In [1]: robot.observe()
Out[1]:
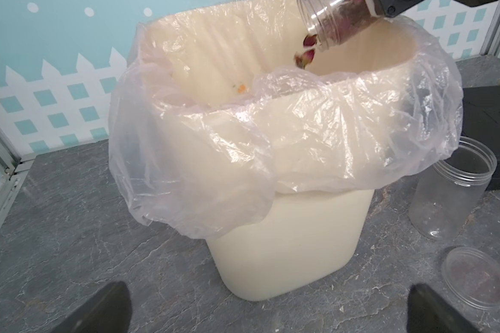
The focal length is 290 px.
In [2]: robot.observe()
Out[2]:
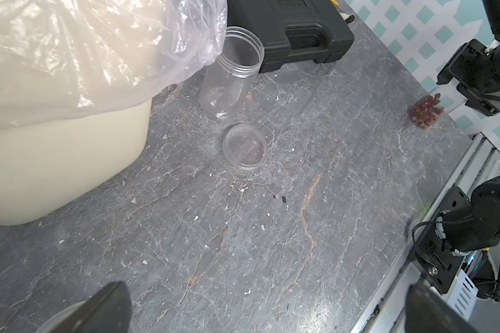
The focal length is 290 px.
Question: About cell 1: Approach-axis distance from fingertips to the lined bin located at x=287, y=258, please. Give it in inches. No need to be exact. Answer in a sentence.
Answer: Projected onto the approach axis, the distance from the fingertips to the lined bin located at x=287, y=258 comes to 5 inches.

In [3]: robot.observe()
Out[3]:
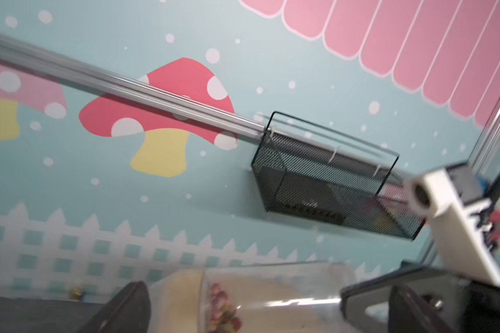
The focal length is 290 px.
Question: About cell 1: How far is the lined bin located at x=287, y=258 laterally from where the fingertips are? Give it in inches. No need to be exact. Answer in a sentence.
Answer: The left-right offset of the lined bin located at x=287, y=258 with respect to the end effector is 1 inch right.

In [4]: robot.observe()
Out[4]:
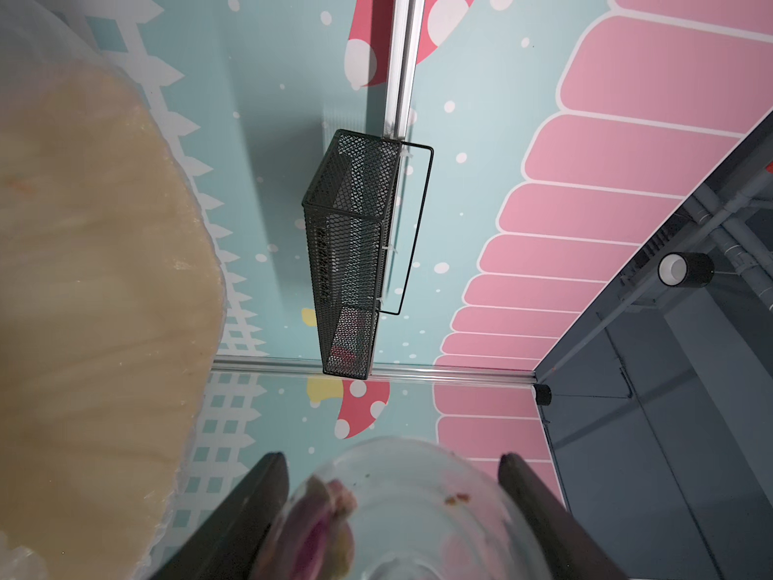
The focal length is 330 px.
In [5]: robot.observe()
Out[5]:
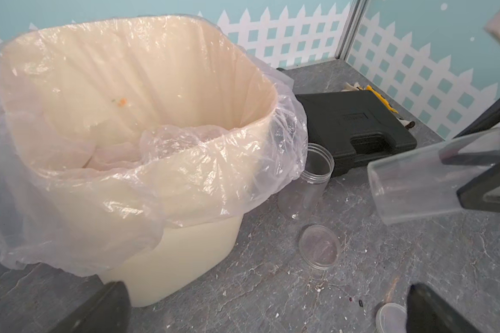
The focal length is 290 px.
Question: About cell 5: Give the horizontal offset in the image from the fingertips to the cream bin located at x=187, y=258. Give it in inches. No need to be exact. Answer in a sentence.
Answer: To line the gripper up with the cream bin located at x=187, y=258, it needs to move 3 inches left.

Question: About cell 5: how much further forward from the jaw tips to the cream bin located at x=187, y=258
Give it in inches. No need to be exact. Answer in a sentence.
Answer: Along the gripper's pointing direction, the cream bin located at x=187, y=258 lies ahead of the fingertips by 7 inches.

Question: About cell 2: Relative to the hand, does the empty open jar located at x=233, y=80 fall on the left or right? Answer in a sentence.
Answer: For alignment with the empty open jar located at x=233, y=80, the direction of travel is left.

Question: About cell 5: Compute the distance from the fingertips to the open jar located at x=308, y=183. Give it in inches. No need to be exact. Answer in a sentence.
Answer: Measured at the fingertips, my distance to the open jar located at x=308, y=183 is 13 inches.

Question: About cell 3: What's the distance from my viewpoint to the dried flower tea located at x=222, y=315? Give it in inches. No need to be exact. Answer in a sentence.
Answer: The camera sees the dried flower tea located at x=222, y=315 at a depth of 8 inches.

